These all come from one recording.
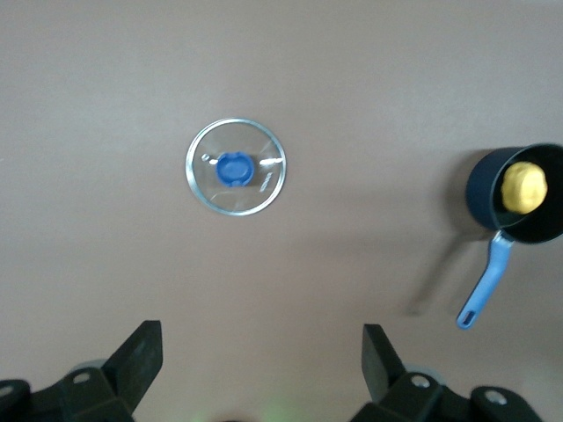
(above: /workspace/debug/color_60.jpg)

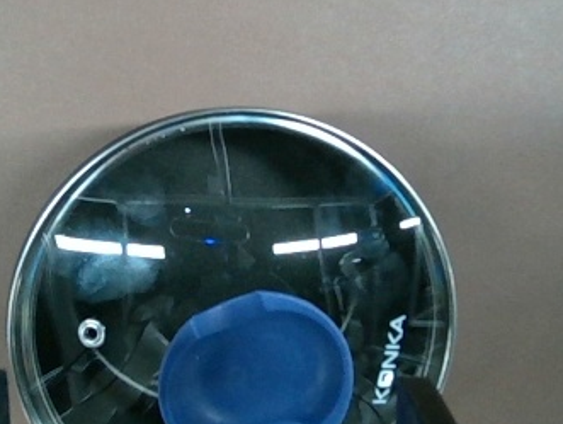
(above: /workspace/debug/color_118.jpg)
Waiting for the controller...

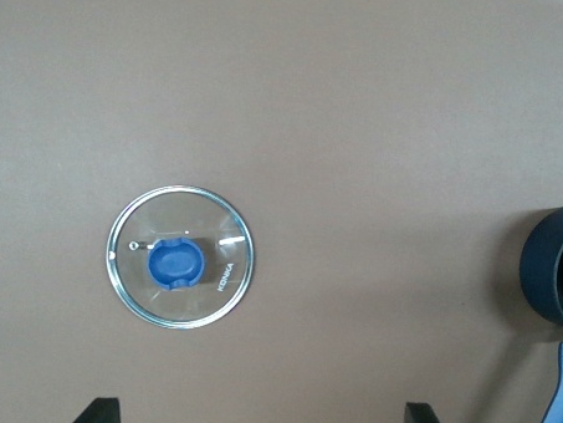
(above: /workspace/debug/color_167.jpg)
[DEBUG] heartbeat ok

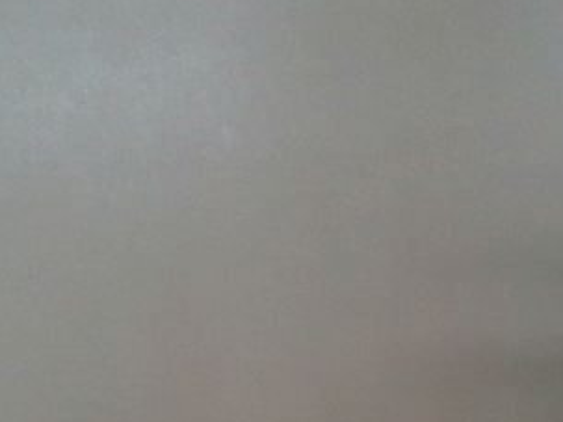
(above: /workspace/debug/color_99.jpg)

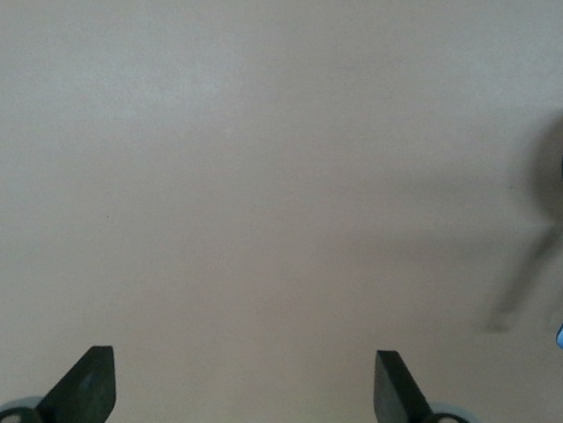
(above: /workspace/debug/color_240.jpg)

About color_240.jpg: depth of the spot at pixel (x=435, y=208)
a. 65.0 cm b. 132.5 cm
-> a. 65.0 cm
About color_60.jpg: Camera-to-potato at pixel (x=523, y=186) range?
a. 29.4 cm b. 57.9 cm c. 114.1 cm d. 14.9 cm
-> b. 57.9 cm
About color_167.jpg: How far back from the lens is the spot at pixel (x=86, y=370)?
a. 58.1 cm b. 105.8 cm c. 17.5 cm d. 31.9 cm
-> a. 58.1 cm
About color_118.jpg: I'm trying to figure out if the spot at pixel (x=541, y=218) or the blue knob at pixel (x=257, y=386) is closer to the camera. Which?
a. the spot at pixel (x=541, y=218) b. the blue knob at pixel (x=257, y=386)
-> b. the blue knob at pixel (x=257, y=386)
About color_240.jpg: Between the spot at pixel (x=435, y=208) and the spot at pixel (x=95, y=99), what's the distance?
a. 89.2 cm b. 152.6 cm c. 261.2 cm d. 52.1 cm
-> d. 52.1 cm
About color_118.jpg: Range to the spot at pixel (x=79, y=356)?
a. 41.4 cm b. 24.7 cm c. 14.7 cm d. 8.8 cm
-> b. 24.7 cm
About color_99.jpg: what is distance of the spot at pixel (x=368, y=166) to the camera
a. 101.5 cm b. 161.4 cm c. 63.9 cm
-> c. 63.9 cm
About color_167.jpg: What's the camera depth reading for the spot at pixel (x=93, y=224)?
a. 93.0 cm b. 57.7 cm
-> b. 57.7 cm
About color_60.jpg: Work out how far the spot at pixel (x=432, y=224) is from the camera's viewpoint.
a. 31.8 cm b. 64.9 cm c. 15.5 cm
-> b. 64.9 cm
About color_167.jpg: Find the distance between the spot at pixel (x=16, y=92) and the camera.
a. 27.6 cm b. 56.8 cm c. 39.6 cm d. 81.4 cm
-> b. 56.8 cm
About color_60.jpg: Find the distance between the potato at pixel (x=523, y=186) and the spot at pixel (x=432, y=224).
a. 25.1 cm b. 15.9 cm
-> b. 15.9 cm
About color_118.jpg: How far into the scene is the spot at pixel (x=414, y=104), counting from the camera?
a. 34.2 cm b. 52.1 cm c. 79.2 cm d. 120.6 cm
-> a. 34.2 cm
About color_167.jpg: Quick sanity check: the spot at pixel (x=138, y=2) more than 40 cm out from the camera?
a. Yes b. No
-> a. Yes
